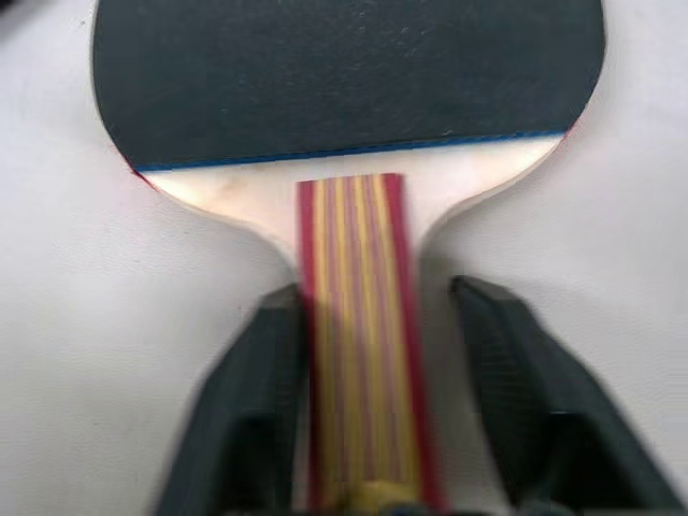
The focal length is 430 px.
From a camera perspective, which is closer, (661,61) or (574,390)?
(574,390)

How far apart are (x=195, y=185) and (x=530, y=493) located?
0.303ft

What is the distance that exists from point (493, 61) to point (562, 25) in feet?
0.073

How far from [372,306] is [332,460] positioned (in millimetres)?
29

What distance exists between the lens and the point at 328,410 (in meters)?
0.078

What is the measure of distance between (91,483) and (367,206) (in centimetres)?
9.1

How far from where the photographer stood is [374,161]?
10.2 centimetres

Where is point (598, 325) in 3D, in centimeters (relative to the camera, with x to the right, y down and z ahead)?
(6.4, 1.7, 10.4)

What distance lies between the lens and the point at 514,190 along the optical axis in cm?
11.9

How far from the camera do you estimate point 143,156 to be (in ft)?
0.345

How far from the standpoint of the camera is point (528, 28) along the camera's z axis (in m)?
0.109

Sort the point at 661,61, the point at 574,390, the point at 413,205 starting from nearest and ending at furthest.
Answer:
the point at 574,390 < the point at 413,205 < the point at 661,61

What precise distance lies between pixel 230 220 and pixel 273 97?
0.112 ft

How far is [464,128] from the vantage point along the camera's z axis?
103 mm

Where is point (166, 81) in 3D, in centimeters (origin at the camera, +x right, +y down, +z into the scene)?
(-4.5, -4.6, 11.0)

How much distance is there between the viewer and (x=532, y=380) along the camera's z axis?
0.064 m

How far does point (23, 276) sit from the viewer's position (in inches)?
4.63

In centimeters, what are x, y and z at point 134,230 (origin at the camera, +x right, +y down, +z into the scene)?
(-5.8, -0.8, 12.1)

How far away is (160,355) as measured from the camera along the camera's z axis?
0.354 ft

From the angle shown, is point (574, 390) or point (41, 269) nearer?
point (574, 390)

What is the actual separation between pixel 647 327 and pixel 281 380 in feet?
0.305

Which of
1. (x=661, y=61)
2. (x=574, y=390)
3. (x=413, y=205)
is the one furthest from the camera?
(x=661, y=61)

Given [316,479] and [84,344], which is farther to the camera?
[84,344]
